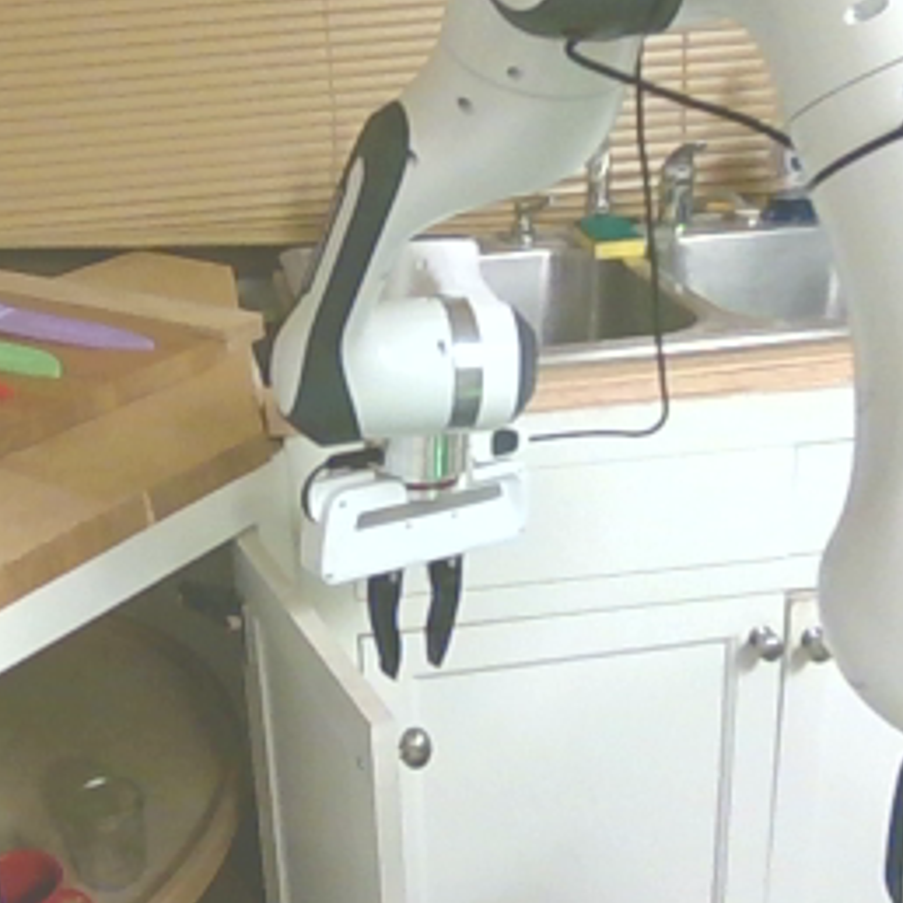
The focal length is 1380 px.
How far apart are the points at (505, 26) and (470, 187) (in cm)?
10.1
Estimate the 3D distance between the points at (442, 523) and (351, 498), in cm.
9.2
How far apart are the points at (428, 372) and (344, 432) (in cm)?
6.9
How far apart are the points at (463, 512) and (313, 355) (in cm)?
25.8
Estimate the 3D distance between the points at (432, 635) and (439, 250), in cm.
32.8
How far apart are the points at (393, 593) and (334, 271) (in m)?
0.326
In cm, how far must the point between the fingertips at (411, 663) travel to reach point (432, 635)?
2.9
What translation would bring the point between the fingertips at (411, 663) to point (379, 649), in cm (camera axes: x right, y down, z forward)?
-2.7, -1.4, -1.7
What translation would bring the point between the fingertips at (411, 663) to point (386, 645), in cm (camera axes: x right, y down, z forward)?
-2.2, -1.9, -3.0
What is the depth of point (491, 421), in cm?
94.5
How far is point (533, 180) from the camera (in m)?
0.789
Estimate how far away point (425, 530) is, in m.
1.074
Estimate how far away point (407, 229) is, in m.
0.819
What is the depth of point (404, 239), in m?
0.826
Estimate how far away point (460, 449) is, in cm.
104.0
